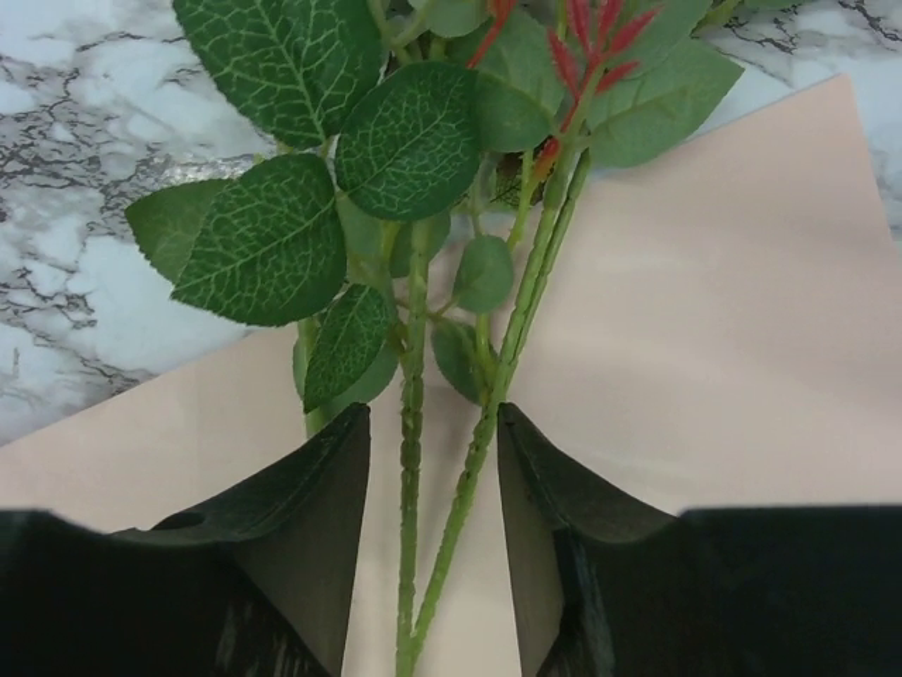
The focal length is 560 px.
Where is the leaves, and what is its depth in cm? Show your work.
Location: (402, 141)
Endpoints: (408, 65), (408, 222)
Size in the image = 222 - 65 = 157 px
True size ≈ 3.2 cm
Depth = focal length × true size / size in the image = 560 × 3.2 / 157 = 11.4 cm
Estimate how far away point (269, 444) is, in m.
0.18
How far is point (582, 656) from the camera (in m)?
0.06
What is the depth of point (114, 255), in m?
0.17
